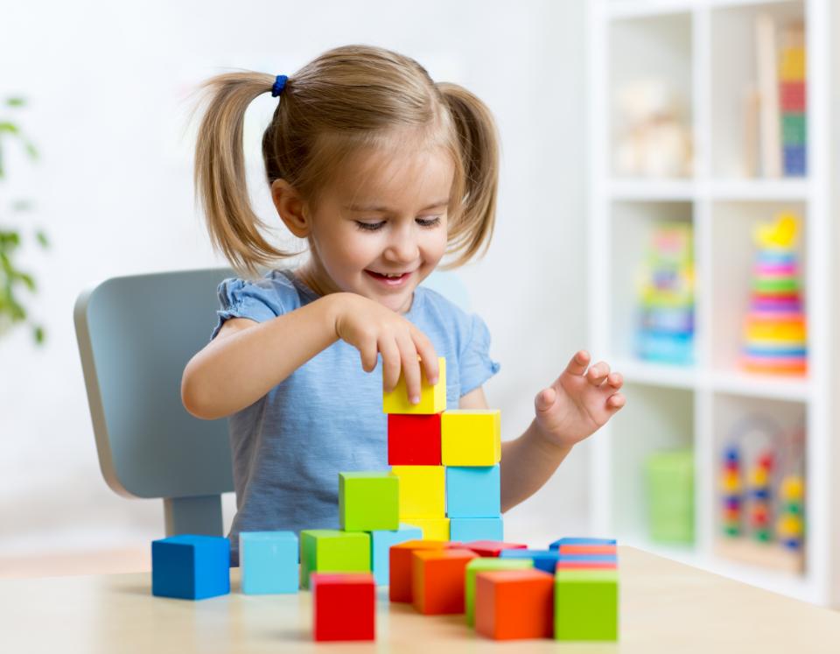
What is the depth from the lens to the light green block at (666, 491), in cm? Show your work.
Edges: (669, 450), (670, 544)
True span parallel to the image plane: about 17.1 cm
Span in the image = sqrt((670 - 669)^2 + (544 - 450)^2) = 94 px
Focal length: about 2390 px
Depth = focal length * true span / span in the image = 2390 * 17.1 / 94 = 434.8 cm
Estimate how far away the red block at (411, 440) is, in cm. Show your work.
Edges: (387, 440), (441, 440)
True span parallel to the image plane: about 3.8 cm
Span in the image = 441 - 387 = 54 px
Depth = focal length * true span / span in the image = 2390 * 3.8 / 54 = 168.2 cm
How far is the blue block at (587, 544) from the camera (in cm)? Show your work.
Edges: (549, 544), (616, 542)
True span parallel to the image plane: about 4.5 cm
Span in the image = sqrt((616 - 549)^2 + (544 - 542)^2) = 67 px
Depth = focal length * true span / span in the image = 2390 * 4.5 / 67 = 160.5 cm
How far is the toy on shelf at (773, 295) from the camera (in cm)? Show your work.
Edges: (780, 214), (780, 375)
True span parallel to the image plane: about 25.9 cm
Span in the image = 375 - 214 = 161 px
Depth = focal length * true span / span in the image = 2390 * 25.9 / 161 = 384.5 cm
